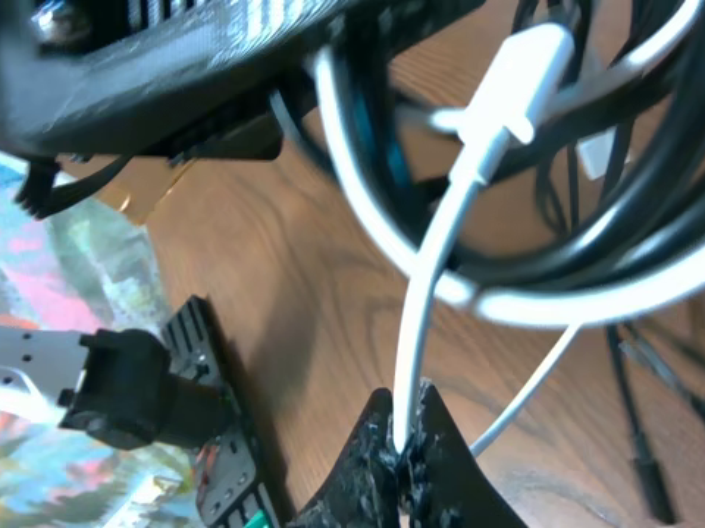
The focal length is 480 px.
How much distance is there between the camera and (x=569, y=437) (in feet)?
0.998

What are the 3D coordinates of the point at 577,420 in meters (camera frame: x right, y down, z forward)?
(0.150, 0.104, 0.305)

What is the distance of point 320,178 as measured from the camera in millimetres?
630

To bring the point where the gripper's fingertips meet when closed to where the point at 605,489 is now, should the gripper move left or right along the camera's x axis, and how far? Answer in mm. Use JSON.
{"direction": "right", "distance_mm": 147}

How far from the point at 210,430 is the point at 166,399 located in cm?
6.1

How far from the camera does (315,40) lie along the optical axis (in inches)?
2.58

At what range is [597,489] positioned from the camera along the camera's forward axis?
0.923 feet

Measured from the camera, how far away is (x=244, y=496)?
0.428 metres

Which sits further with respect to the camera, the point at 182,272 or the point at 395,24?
the point at 182,272

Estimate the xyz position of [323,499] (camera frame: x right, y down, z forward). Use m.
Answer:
(-0.003, 0.028, 0.057)

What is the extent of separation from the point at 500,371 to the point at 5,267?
2.950ft

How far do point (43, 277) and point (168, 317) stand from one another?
371 mm

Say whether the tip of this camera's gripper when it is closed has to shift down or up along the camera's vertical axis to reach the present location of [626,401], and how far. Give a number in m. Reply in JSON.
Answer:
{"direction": "down", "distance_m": 0.054}

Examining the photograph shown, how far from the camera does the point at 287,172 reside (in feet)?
2.266

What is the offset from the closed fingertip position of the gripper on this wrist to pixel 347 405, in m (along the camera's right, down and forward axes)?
(-0.011, 0.093, 0.337)

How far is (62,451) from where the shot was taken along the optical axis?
111.8cm

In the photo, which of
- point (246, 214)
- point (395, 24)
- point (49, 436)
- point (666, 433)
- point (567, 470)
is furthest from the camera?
point (49, 436)

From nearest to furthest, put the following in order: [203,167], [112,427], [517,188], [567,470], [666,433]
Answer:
[666,433] → [567,470] → [112,427] → [517,188] → [203,167]

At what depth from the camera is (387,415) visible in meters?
0.080

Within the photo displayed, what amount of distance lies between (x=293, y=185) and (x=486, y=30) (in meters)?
0.317

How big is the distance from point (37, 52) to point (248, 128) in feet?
0.119

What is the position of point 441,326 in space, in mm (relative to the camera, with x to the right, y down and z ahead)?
(77, 54, 408)

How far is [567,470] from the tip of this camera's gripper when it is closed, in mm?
260

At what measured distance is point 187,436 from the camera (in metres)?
0.450

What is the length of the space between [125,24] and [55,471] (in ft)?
4.378

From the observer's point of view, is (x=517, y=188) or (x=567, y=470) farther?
(x=517, y=188)

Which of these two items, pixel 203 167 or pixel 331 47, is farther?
pixel 203 167
